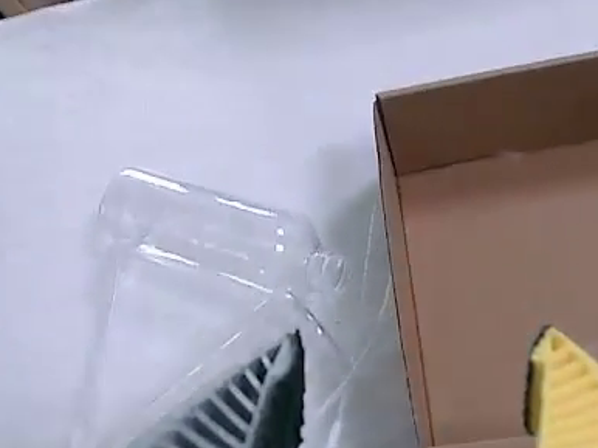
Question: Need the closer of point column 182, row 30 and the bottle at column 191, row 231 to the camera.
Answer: The bottle at column 191, row 231 is closer to the camera.

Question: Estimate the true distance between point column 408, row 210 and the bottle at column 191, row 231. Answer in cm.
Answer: About 10.2 centimeters, straight-line.

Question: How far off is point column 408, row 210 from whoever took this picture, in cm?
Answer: Its depth is about 30.5 centimeters.

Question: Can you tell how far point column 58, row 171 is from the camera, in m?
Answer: 0.371 meters.

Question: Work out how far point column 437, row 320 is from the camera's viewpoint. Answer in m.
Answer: Approximately 0.274 meters.

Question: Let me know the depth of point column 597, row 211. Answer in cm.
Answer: Point column 597, row 211 sits about 28.2 centimeters away.

